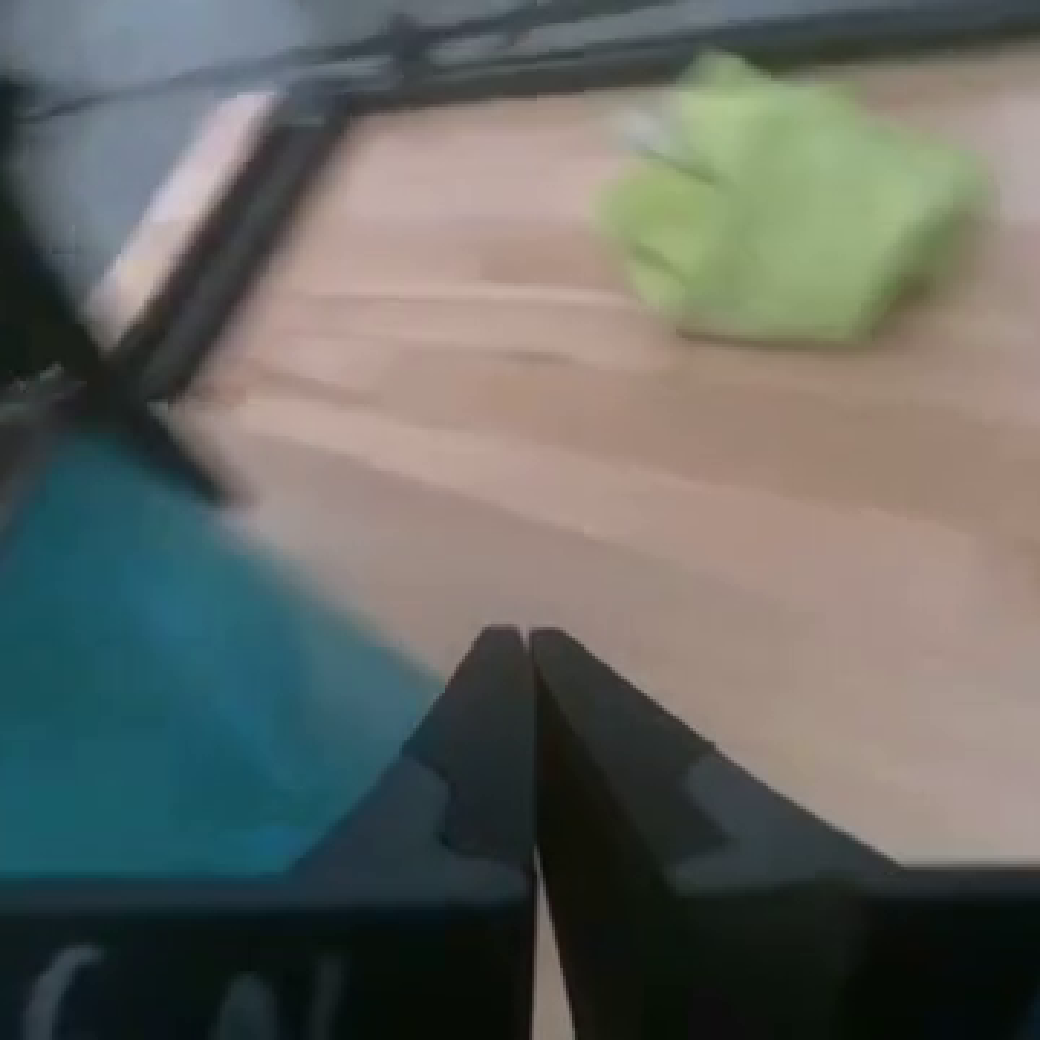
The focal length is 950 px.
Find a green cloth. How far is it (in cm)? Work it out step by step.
Location: (795, 206)
Edges: (725, 336), (843, 95)
Apparent span = √((843 - 725)² + (336 - 95)²) = 268 px
Physical span ≈ 12.2 cm
Distance = focal length × physical span / apparent span = 950 × 12.2 / 268 = 43.2 cm
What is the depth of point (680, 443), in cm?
41.4
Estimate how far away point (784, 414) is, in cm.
39.5
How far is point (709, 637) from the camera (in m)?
0.364
